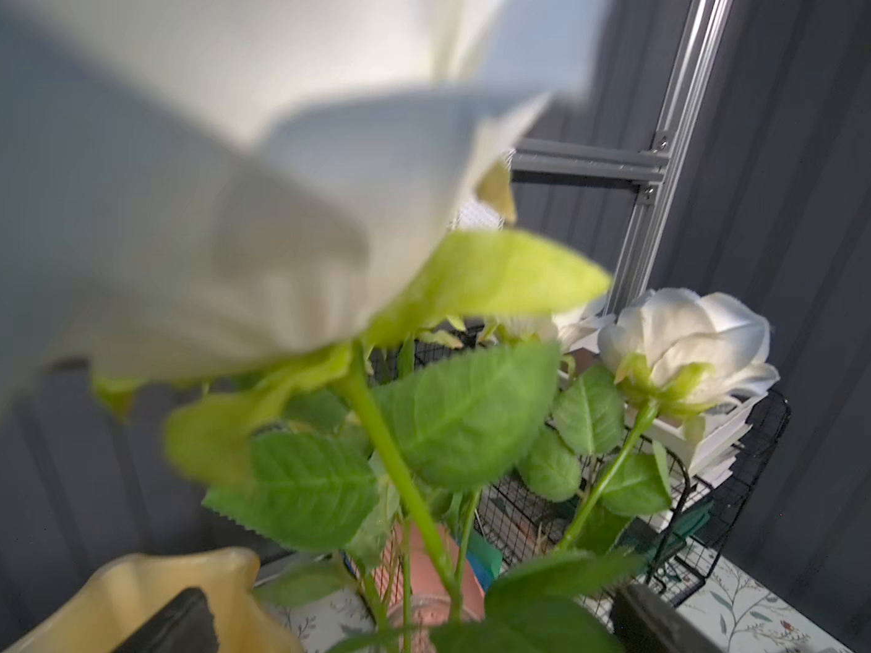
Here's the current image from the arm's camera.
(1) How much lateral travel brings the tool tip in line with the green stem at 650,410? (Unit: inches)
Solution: right: 4.7
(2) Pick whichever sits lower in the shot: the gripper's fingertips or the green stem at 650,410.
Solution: the gripper's fingertips
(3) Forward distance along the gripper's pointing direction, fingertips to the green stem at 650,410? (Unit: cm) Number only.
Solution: 11.1
